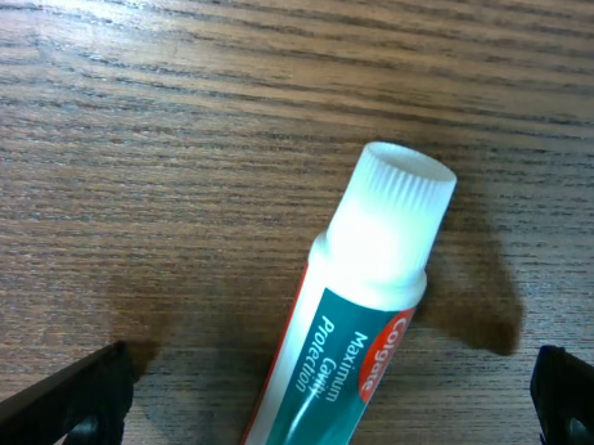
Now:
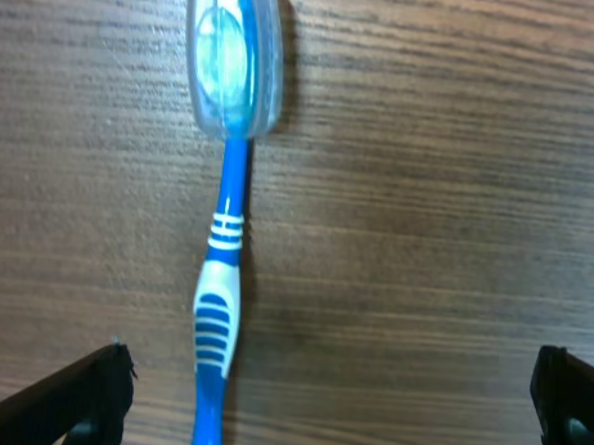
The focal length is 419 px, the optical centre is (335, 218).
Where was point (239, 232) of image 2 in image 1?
out of view
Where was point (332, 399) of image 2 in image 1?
out of view
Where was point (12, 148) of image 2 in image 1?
out of view
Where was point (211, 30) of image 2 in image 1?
out of view
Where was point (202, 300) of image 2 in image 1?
out of view
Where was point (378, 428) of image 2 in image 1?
out of view
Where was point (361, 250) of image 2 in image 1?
out of view
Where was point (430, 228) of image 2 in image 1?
out of view
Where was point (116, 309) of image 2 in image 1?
out of view
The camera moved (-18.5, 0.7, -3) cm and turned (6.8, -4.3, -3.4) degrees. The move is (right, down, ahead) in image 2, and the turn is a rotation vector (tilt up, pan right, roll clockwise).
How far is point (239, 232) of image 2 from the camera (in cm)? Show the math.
Match in image 1: out of view, so can't triangulate
Depth by eye ≈ 11.8 cm
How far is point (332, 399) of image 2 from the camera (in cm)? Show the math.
Match in image 1: out of view, so can't triangulate
Depth by eye ≈ 13.9 cm
